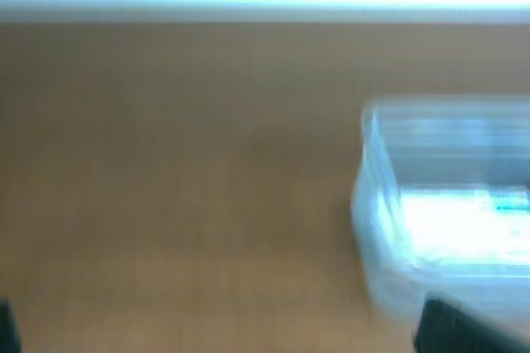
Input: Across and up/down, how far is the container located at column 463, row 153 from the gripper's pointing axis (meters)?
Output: Right: 0.195 meters, then down: 0.059 meters.
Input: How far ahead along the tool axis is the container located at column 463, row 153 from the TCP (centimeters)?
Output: 23.5 centimeters.
